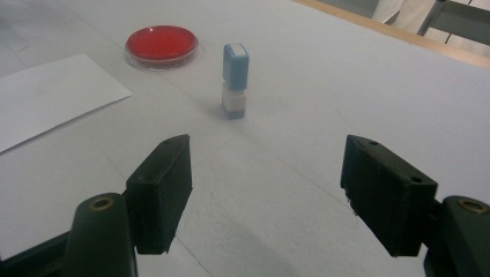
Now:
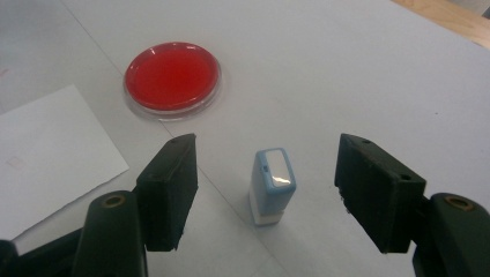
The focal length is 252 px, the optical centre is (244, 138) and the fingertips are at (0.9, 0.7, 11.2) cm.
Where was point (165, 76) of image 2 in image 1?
[156, 42]
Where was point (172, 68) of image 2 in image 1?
[161, 39]
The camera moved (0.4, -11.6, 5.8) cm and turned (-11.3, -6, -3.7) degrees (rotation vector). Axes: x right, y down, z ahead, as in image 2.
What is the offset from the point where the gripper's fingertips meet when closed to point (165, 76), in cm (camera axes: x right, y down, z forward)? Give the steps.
In image 1: (156, 42)
Lens distortion: small
Corrected for the turn = (156, 42) rotated by (11.3, 6, 3.7) degrees = (186, -21)
Shift in y = -21 − 76 = -97 px
Pixels from centre = -21 − 138 = -159 px
Depth = (focal length × move down − pixels from centre × move ahead) / shift = (252 × (-11.6) − (-159) × 5.8) / (-97) = (-2923.2 − (-922.2)) / (-97) = -2001 / (-97) = 20.6 cm
Right of the camera = (x − centre x) × depth / focal length = (165 − 244) × 20.6 / 252 = -6.5 cm
Down from the camera = (y − centre y) × depth / focal length = (76 − 138) × 20.6 / 252 = -5.1 cm
Offset = (right, down, depth) − fingertips = (-6.5, -5.1, 20.6) − (0.9, 0.7, 11.2) = (-7.4, -5.8, 9.4) cm
Between the fingers? no
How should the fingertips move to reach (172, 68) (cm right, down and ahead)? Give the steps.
In image 1: (161, 39)
Lens distortion: small
Corrected for the turn = (161, 39) rotated by (11.3, 6, 3.7) degrees = (191, -25)
Shift in y = -25 − 68 = -93 px
Pixels from centre = -25 − 138 = -163 px
Depth = (focal length × move down − pixels from centre × move ahead) / shift = (252 × (-11.6) − (-163) × 5.8) / (-93) = (-2923.2 − (-945.4)) / (-93) = -1977.8 / (-93) = 21.3 cm
Right of the camera = (x − centre x) × depth / focal length = (172 − 244) × 21.3 / 252 = -6.1 cm
Down from the camera = (y − centre y) × depth / focal length = (68 − 138) × 21.3 / 252 = -5.9 cm
Offset = (right, down, depth) − fingertips = (-6.1, -5.9, 21.3) − (0.9, 0.7, 11.2) = (-7.0, -6.6, 10.1) cm
Between the fingers? no
